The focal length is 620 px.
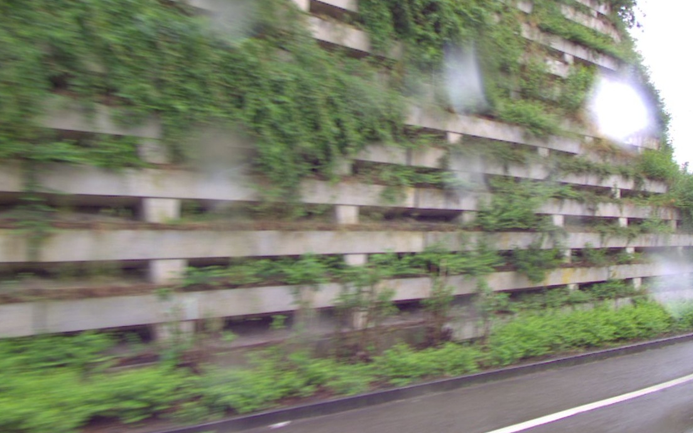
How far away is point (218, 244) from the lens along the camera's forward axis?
6483 mm

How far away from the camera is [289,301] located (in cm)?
628

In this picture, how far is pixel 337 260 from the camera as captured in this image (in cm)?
765

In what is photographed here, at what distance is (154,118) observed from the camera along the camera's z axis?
6.45m

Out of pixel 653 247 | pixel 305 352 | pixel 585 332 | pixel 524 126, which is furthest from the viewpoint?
pixel 653 247

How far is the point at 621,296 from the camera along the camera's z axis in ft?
36.6

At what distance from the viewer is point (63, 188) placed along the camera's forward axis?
567cm

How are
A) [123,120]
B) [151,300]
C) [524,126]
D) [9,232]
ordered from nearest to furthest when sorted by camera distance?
[9,232]
[151,300]
[123,120]
[524,126]

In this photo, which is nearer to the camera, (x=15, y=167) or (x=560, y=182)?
(x=15, y=167)

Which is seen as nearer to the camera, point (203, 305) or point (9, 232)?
point (9, 232)

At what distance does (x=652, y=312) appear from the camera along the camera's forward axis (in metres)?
10.5

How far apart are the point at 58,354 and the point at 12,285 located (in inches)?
27.0

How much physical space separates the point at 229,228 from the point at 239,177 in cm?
57

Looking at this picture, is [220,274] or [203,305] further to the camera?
[220,274]

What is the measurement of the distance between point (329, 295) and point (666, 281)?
875cm

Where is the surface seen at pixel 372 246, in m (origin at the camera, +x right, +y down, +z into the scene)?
(0.33, 0.36, 7.80)

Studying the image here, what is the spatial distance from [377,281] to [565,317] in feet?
13.5

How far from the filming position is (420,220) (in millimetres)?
8869

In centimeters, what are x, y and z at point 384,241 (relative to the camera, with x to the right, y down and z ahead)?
(50, 31, 796)

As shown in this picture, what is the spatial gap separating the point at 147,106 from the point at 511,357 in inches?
194

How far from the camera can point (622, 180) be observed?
12.6m

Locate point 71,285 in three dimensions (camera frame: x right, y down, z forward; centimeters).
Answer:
(-246, 60, 566)

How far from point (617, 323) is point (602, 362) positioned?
6.42 ft
